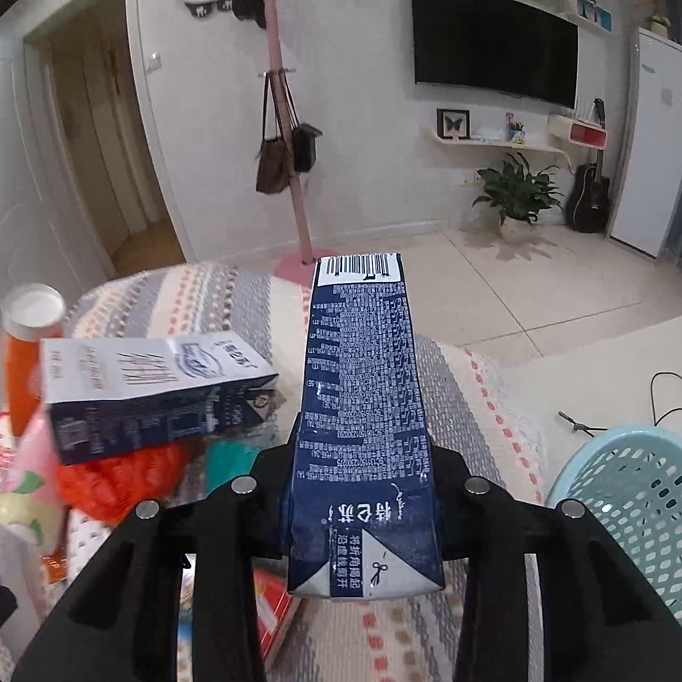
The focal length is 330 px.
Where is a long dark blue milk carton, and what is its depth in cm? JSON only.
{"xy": [363, 500], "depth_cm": 7.2}
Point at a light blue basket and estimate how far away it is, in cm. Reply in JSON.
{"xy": [623, 473], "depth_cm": 26.9}
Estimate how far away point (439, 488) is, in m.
0.077
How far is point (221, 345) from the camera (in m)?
0.182
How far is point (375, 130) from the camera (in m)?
1.370
